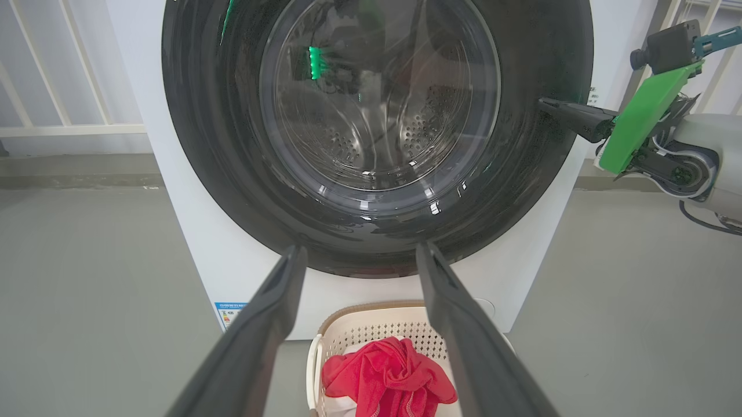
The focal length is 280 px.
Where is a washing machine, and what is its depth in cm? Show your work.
Position in the image: (354, 138)
Endpoints: (160, 169), (578, 169)
Span in the image = 578 - 160 = 418 px
Physical span: about 59.6 cm
Distance = focal length * physical span / span in the image = 280 * 59.6 / 418 = 39.9 cm
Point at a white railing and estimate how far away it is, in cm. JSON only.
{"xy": [68, 129], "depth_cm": 124.7}
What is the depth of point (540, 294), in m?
0.747
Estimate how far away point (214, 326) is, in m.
0.639
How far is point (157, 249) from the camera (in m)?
0.885
